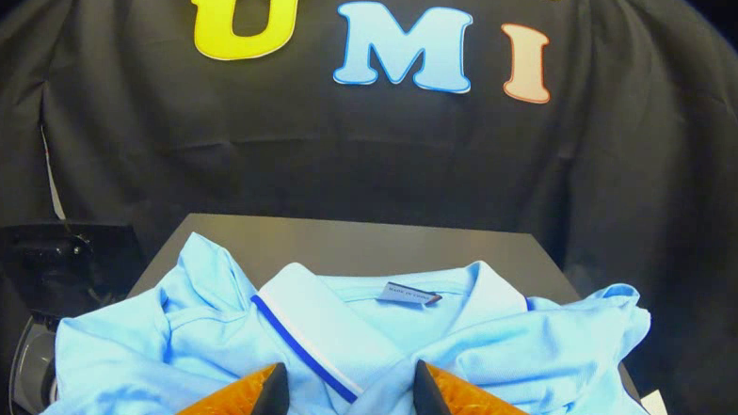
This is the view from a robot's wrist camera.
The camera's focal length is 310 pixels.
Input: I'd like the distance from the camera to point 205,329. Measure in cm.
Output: Approximately 13.2 centimetres
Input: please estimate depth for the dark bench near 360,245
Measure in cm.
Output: Approximately 27.9 centimetres
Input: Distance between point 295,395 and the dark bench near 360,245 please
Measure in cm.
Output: Approximately 17.9 centimetres
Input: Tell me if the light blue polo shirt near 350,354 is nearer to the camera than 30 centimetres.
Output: Yes
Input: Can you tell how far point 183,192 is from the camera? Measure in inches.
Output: Approximately 30.5 inches
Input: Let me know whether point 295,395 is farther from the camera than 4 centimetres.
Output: Yes
